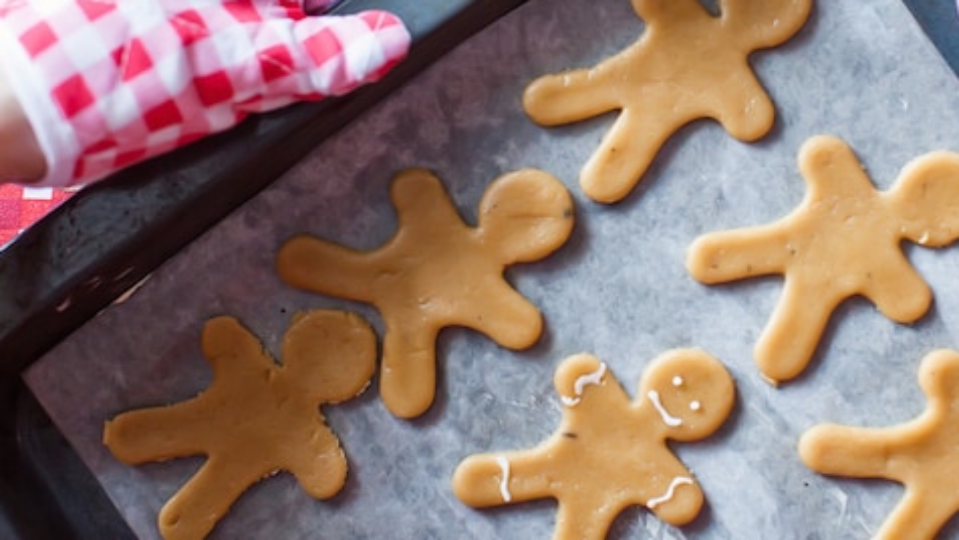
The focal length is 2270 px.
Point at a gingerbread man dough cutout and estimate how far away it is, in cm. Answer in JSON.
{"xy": [440, 273], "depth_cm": 76.2}
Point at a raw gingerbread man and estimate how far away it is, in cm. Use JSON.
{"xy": [845, 244], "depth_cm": 75.7}
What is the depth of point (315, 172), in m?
0.767
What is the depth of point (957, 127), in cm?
76.1
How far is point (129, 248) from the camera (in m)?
0.735
